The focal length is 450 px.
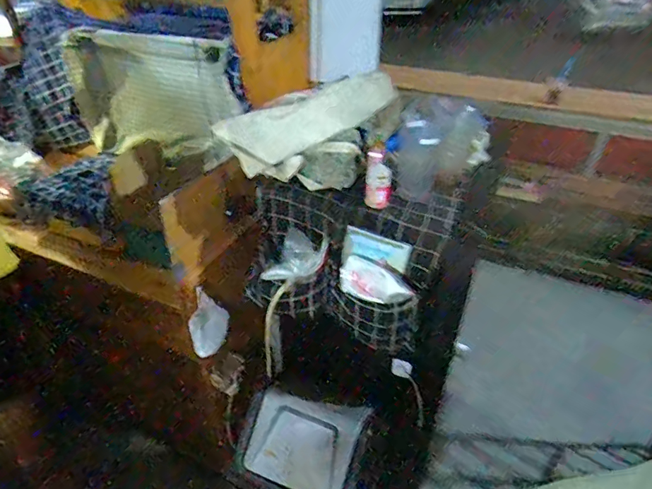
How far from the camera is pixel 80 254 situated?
1229 mm

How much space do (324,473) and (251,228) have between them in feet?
1.894

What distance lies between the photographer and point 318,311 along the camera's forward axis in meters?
0.989

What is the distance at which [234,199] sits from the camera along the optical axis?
3.301 feet

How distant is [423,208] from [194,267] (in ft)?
1.690

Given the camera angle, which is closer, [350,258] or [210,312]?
[350,258]

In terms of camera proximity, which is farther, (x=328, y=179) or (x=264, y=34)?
(x=264, y=34)

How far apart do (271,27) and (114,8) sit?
1.806ft

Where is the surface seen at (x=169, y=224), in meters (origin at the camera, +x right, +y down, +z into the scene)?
(-0.329, -0.042, 0.956)

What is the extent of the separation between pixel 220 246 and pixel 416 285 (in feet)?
1.458

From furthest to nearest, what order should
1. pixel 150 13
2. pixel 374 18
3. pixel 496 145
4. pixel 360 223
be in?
pixel 150 13, pixel 374 18, pixel 496 145, pixel 360 223

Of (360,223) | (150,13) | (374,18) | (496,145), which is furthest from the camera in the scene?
(150,13)

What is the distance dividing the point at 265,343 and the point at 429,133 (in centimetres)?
61.5

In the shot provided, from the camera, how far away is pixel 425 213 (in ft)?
2.912

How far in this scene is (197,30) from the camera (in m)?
1.229

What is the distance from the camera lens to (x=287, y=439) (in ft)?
3.401

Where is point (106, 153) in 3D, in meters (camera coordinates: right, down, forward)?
(-0.655, -0.271, 1.357)

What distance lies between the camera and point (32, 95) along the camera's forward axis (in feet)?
5.455

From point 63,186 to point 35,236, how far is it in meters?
0.199

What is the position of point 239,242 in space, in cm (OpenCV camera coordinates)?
(-19.3, -0.4, 102.0)

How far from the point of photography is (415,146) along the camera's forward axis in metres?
0.910

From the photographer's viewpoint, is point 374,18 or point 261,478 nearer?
point 261,478

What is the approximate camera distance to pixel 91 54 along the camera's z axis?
121.6cm
